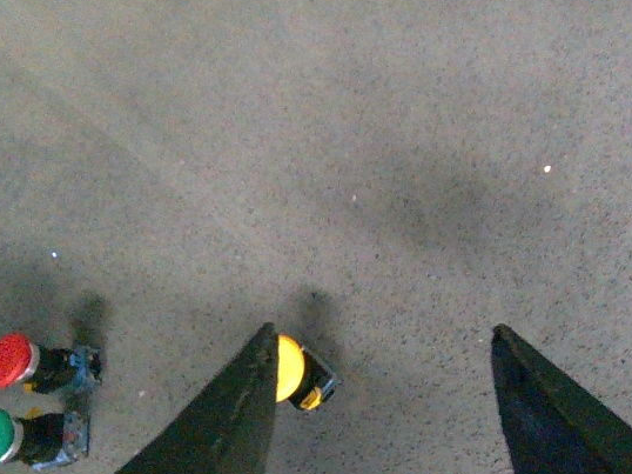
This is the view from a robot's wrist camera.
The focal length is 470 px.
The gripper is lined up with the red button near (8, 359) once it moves 252 mm left and 178 mm down.
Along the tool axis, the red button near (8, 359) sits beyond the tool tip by 168 mm.
